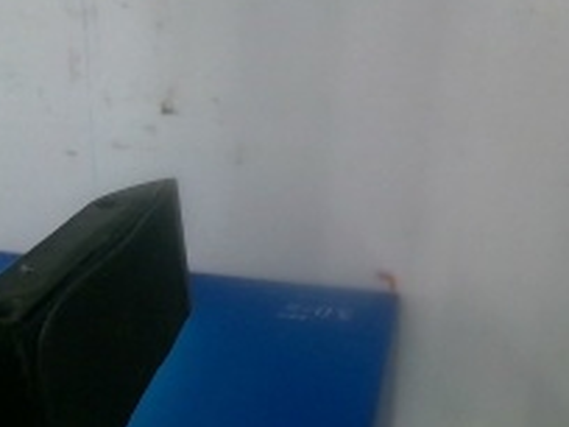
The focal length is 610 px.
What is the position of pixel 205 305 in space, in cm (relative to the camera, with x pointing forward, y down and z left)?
(29.6, 4.2, 3.5)

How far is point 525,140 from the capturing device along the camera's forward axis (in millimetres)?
264

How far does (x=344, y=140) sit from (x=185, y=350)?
0.115 m

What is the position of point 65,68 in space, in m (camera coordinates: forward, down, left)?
(0.313, -0.072, 0.105)

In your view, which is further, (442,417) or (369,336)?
(442,417)

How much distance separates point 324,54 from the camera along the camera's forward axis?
0.276 m

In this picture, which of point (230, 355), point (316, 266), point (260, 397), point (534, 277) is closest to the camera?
point (260, 397)

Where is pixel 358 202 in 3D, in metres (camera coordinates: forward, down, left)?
(0.295, -0.006, -0.037)

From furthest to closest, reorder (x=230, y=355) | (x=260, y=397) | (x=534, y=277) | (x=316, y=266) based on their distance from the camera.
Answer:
1. (x=316, y=266)
2. (x=534, y=277)
3. (x=230, y=355)
4. (x=260, y=397)

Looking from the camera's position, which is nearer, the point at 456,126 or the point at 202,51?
the point at 456,126

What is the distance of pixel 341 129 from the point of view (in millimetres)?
286

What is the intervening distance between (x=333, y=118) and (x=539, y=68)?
0.098 m

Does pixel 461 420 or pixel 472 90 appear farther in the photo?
pixel 461 420

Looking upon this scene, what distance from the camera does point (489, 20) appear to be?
0.827ft

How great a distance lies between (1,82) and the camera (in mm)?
325

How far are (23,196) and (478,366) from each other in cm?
25.2

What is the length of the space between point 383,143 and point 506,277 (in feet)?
0.294

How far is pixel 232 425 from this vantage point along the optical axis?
8.53 inches

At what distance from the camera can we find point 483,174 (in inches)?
10.79

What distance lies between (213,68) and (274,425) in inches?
6.44

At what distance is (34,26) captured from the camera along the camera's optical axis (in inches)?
12.22

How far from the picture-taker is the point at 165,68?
0.299 meters

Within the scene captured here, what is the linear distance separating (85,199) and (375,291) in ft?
0.513
